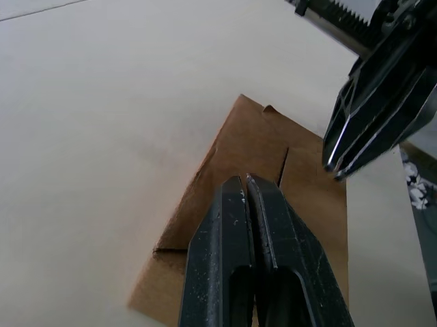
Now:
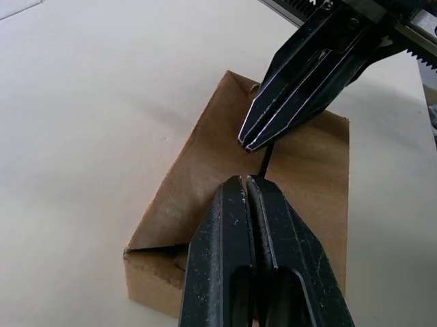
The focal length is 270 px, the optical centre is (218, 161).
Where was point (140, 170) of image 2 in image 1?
[142, 180]
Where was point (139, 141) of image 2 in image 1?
[142, 152]
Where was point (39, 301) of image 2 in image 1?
[36, 303]
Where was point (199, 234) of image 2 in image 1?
on the gripper
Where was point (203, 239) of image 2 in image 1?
on the gripper
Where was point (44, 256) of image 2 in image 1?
[43, 257]
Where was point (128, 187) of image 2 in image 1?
[130, 196]
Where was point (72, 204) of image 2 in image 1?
[74, 207]
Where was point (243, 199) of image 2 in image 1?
on the gripper
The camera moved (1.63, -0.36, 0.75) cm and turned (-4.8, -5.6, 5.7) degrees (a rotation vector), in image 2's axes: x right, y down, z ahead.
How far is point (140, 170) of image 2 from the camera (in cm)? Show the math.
Same point in image 1: (142, 180)
Lens distortion: small
Corrected for the turn = (142, 180) rotated by (4.8, 5.6, -5.7) degrees = (171, 163)
Parallax in x = 171 − 140 = 31 px
Pixels from centre = 171 − 218 = -47 px
Depth = (focal length × move right − pixels from centre × move ahead) / parallax = (270 × 1.63 − (-47) × 0.75) / 31 = (440.1 − (-35.25)) / 31 = 475.35 / 31 = 15.3 cm
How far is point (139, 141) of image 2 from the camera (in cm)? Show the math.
Same point in image 1: (142, 152)
Lens distortion: small
Corrected for the turn = (142, 152) rotated by (4.8, 5.6, -5.7) degrees = (168, 136)
Parallax in x = 168 − 139 = 29 px
Pixels from centre = 168 − 218 = -50 px
Depth = (focal length × move right − pixels from centre × move ahead) / parallax = (270 × 1.63 − (-50) × 0.75) / 29 = (440.1 − (-37.5)) / 29 = 477.6 / 29 = 16.5 cm
